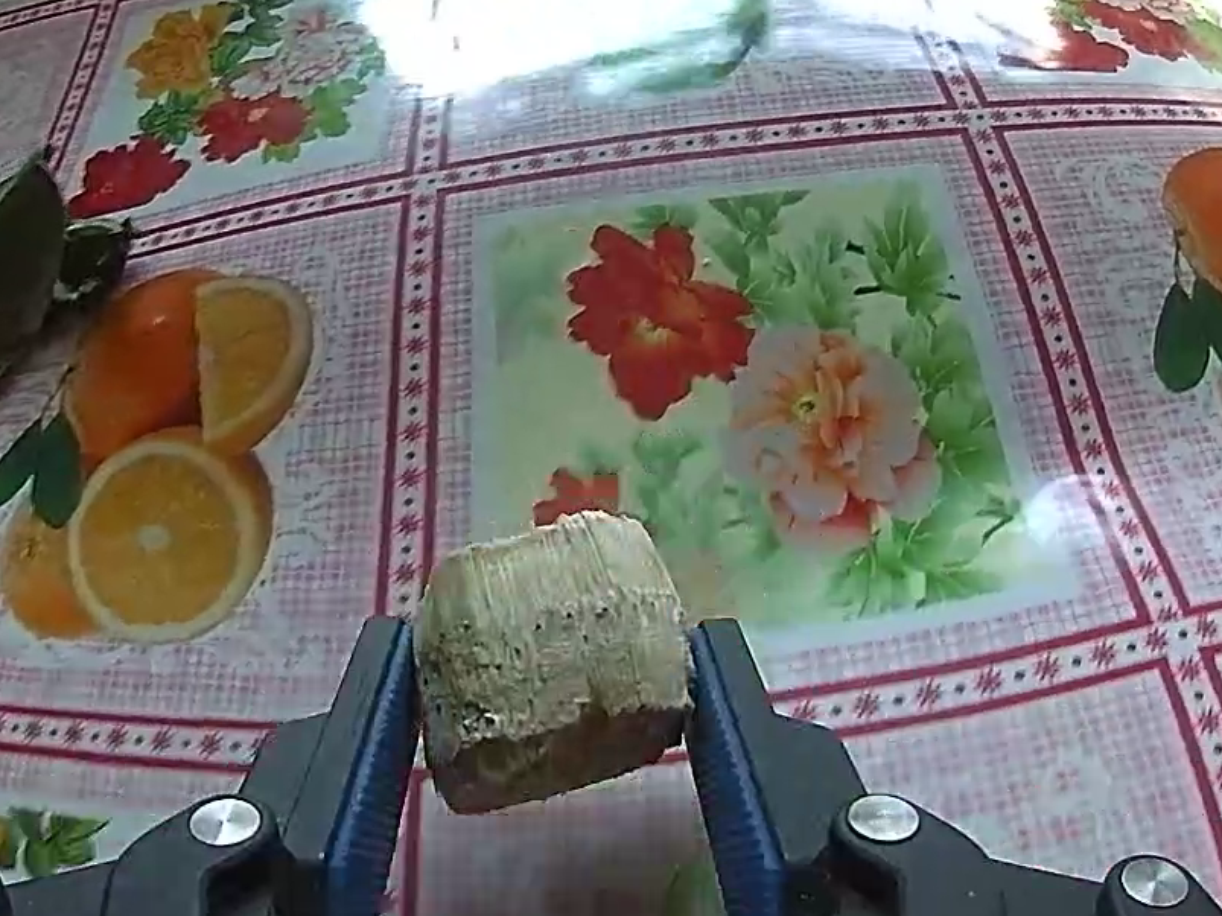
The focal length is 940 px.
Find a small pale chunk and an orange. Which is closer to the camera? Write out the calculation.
Small pale chunk: at (550, 635), depth ≈ 10.6 cm
Orange: at (169, 533), depth ≈ 16.8 cm
Depths: 10.6 < 16.8
Answer: small pale chunk
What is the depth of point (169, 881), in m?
0.068
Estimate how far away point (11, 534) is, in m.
0.174
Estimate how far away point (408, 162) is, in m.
0.210
